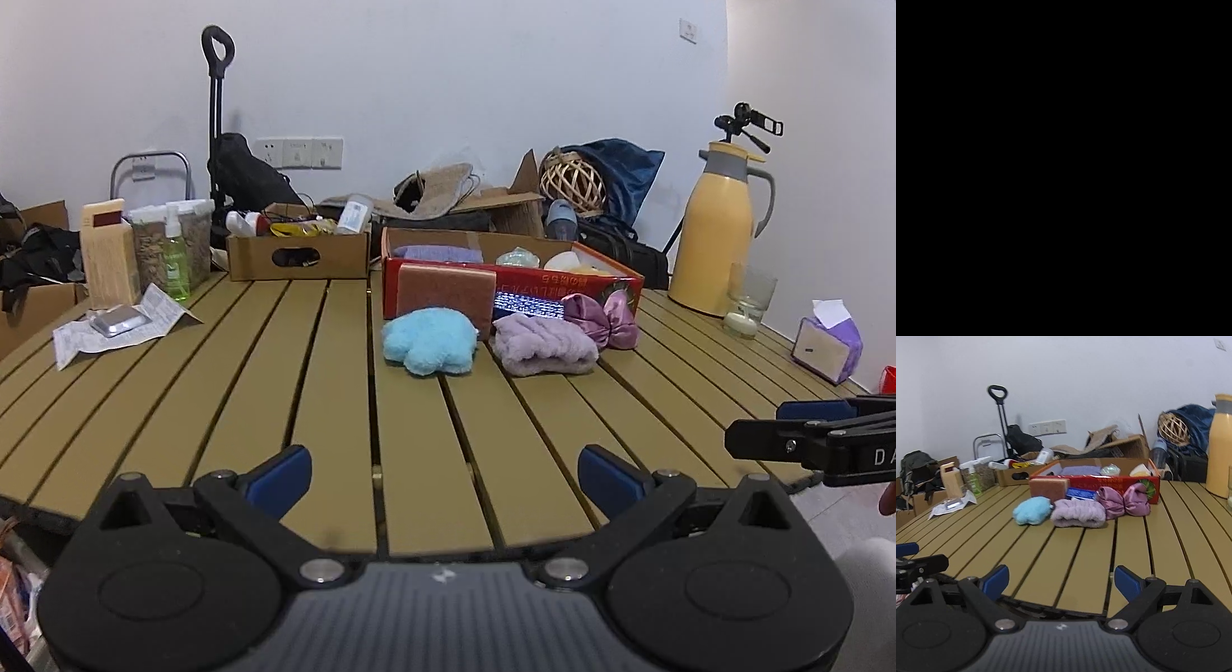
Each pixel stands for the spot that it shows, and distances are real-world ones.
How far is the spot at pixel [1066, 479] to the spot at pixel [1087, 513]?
12.0 centimeters
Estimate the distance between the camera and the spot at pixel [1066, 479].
43.8 centimeters
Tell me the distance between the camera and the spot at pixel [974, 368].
111.2 centimeters
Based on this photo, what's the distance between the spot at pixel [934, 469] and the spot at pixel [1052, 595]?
167.3 centimeters
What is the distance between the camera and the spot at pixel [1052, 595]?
22.0 centimeters
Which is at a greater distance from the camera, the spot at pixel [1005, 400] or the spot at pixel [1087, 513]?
the spot at pixel [1005, 400]
